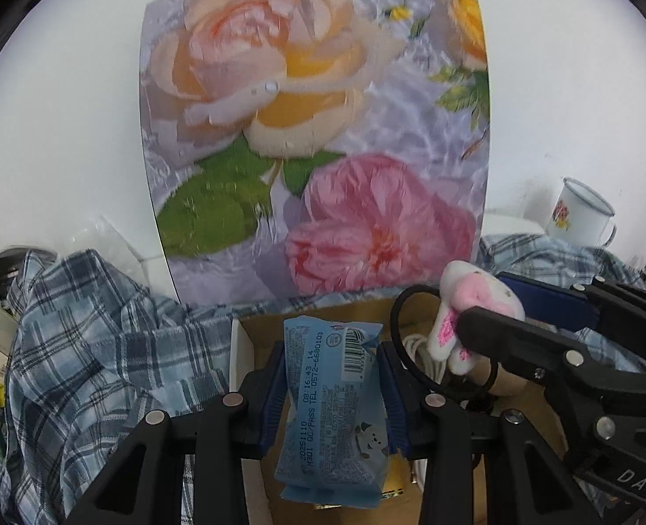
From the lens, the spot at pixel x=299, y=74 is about 16.0 cm away.
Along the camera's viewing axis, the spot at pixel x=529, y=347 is 6.8 cm out.
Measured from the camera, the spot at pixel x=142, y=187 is 24.2 cm away.
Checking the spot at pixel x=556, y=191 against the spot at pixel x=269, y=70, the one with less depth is the spot at pixel x=269, y=70.
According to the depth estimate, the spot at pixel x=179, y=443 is 5.9 cm from the camera.
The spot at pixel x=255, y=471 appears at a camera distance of 11.7 cm.
